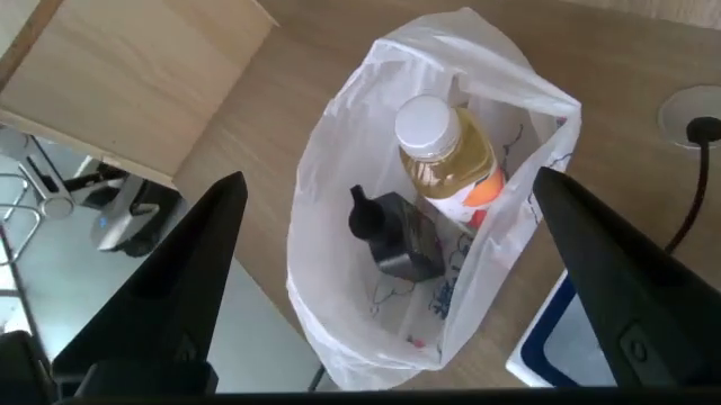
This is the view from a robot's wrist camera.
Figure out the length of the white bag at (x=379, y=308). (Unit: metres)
around 0.35 m
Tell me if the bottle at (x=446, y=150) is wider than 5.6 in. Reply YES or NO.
NO.
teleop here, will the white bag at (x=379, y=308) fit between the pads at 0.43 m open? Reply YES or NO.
YES.
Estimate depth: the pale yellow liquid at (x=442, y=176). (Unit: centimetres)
Roughly 26 cm.
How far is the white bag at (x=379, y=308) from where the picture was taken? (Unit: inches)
Close to 15 in.
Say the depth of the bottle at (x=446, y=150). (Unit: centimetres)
24 cm.
